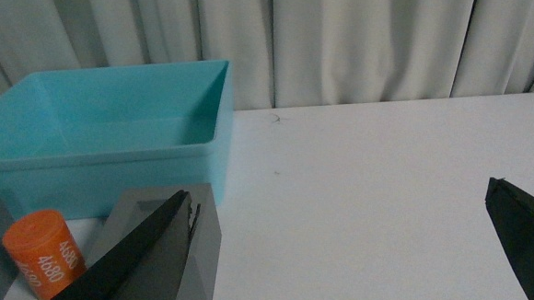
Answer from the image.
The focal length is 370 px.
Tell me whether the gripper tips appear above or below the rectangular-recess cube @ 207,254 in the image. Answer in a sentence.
In the image, the gripper tips are above the rectangular-recess cube @ 207,254.

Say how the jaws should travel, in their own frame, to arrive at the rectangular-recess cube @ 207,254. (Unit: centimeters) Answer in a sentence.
The arm brings its fingertips to the rectangular-recess cube @ 207,254 by translating the gripper 9.1 cm to the left, 22.0 cm down and 15.4 cm forward.

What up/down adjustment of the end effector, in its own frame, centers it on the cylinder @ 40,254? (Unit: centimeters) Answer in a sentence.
According to the wrist camera, the cylinder @ 40,254 sits relative to the claw's center line at 19.8 cm down.

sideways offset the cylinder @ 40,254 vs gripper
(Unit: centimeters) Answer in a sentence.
The side offset from the fingertips to the cylinder @ 40,254 works out to 23.1 cm to the left.

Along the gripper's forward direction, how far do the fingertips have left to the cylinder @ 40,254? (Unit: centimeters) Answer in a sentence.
Along where the gripper points, the separation between its tips and the cylinder @ 40,254 is 13.5 cm.

